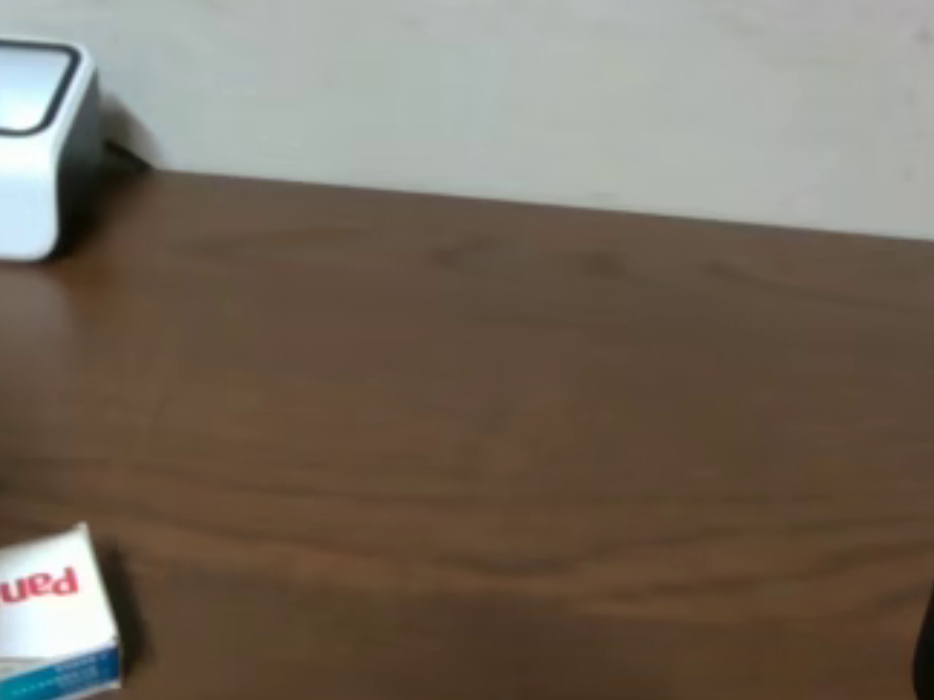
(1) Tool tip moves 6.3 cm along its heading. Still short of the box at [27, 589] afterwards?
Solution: yes
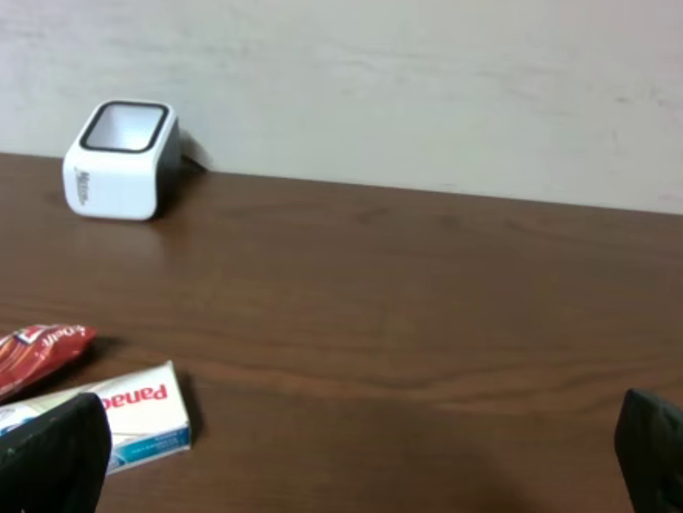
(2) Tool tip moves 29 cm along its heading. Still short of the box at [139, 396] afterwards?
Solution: no
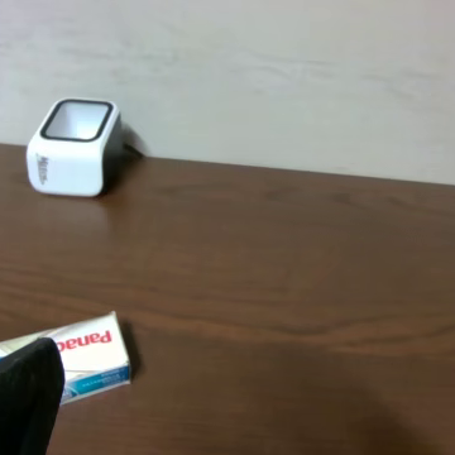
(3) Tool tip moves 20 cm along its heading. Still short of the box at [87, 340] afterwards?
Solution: no
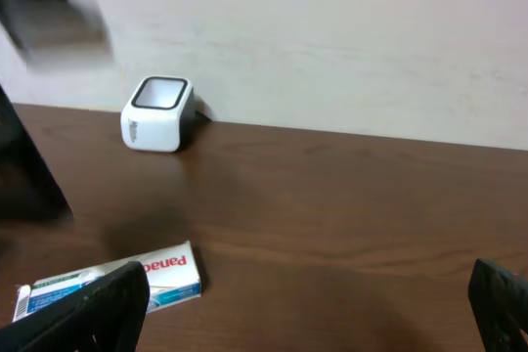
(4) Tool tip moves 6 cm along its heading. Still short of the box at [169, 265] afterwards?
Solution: yes
